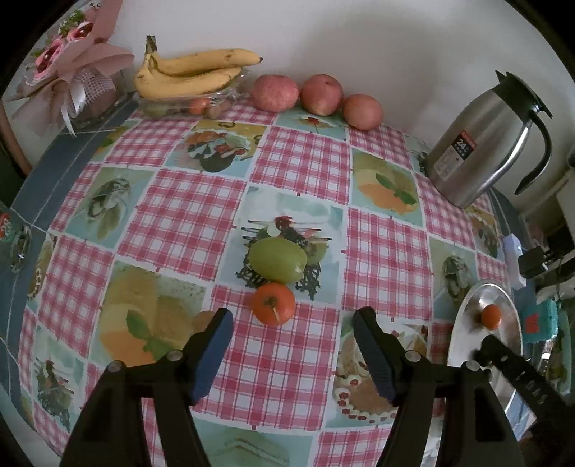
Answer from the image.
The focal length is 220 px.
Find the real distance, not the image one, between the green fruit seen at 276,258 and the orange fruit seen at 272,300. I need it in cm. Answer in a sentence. Going straight from the green fruit seen at 276,258 to the orange fruit seen at 272,300 covers 3.6 cm.
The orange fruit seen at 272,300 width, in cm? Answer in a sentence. The span of the orange fruit seen at 272,300 from edge to edge is 3.6 cm.
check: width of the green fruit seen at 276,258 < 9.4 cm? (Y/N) Y.
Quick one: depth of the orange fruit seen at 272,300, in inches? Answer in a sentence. Seen from the camera, the orange fruit seen at 272,300 lies at a depth of 6.7 in.
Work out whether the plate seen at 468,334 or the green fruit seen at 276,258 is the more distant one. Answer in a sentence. When the plate seen at 468,334 and the green fruit seen at 276,258 are compared by camera distance, the farther is the plate.
